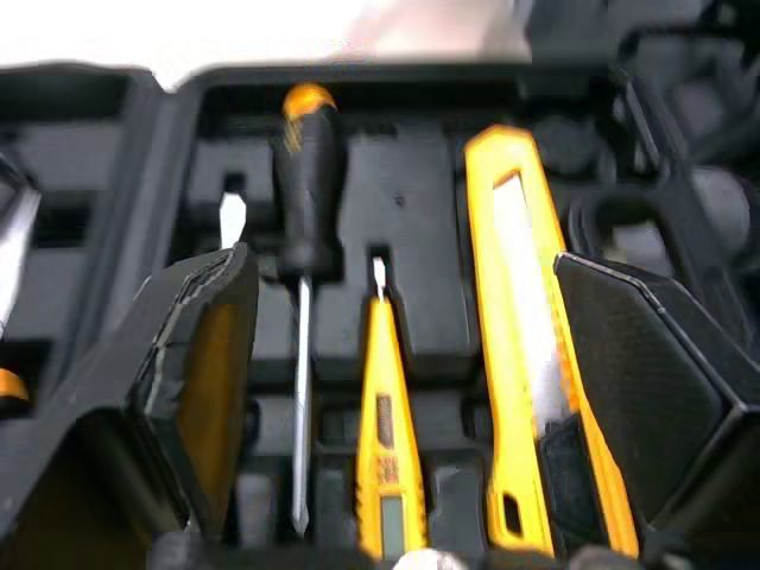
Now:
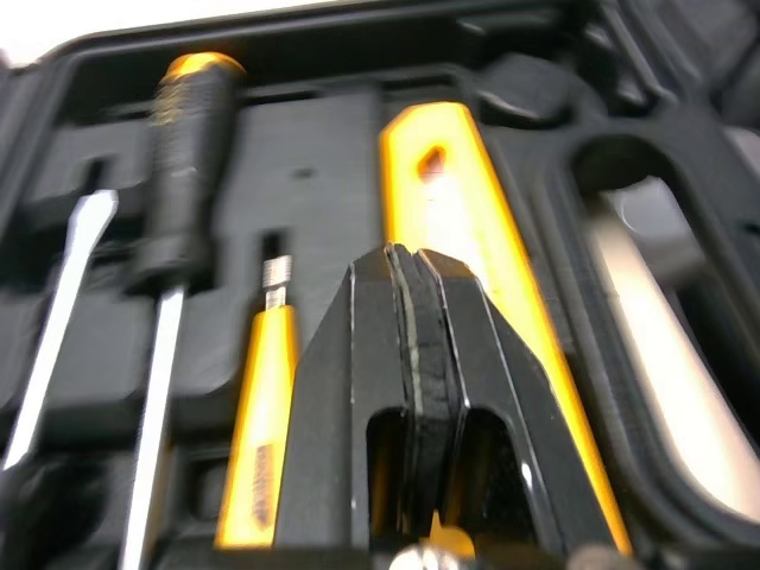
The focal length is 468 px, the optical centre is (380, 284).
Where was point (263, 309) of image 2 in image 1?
[375, 301]
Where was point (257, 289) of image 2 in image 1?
[368, 284]
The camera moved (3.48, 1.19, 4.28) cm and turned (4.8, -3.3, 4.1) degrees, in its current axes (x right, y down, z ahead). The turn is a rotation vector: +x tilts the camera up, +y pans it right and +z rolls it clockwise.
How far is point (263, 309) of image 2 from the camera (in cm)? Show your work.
In image 1: (375, 301)
Lens distortion: small
With the camera's turn undone = (375, 301) rotated by (-4.8, 3.3, -4.1) degrees = (405, 340)
Disparity in x = 405 - 263 = 142 px
Pixels from centre = 405 - 380 = 25 px
Depth = (focal length × move right - pixels from centre × move ahead) / disparity = (468 × 3.48 - 25 × 4.28) / 142 = (1628.64 - 107) / 142 = 1521.64 / 142 = 10.7 cm
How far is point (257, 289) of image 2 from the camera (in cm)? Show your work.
In image 1: (368, 284)
Lens distortion: small
With the camera's turn undone = (368, 284) rotated by (-4.8, 3.3, -4.1) degrees = (396, 323)
Disparity in x = 396 - 257 = 139 px
Pixels from centre = 396 - 380 = 16 px
Depth = (focal length × move right - pixels from centre × move ahead) / disparity = (468 × 3.48 - 16 × 4.28) / 139 = (1628.64 - 68.48) / 139 = 1560.16 / 139 = 11.2 cm
